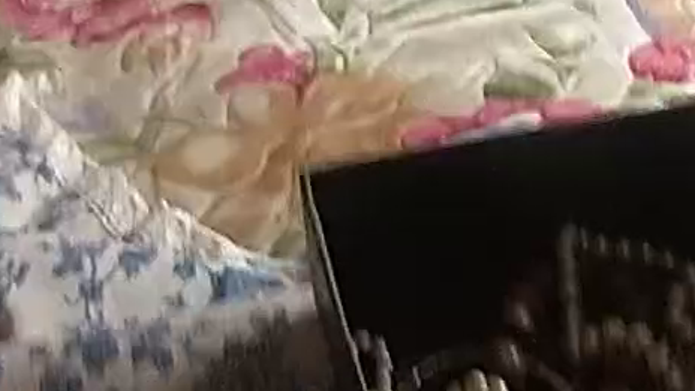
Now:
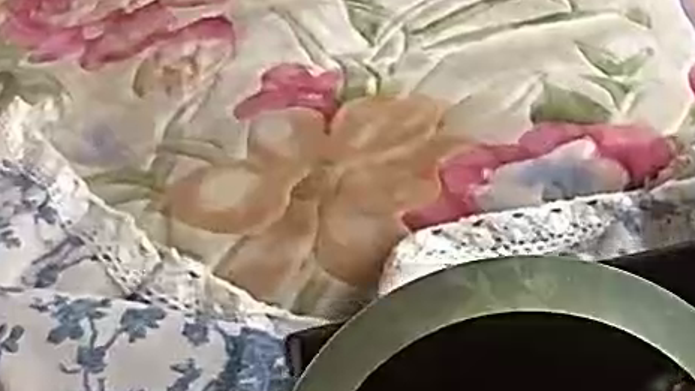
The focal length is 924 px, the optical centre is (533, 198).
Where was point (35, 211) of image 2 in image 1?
[34, 170]
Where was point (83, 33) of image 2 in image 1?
[71, 16]
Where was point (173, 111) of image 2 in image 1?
[157, 85]
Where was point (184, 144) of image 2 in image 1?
[170, 114]
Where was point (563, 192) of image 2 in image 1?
hidden
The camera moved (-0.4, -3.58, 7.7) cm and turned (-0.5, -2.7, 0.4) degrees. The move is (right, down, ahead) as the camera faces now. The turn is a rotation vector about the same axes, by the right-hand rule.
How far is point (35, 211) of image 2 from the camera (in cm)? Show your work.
Match in image 1: (34, 170)
Lens distortion: too large to triangulate
Depth ≈ 61.4 cm
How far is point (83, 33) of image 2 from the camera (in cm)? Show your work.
Match in image 1: (71, 16)
Lens distortion: too large to triangulate
Depth ≈ 84.4 cm
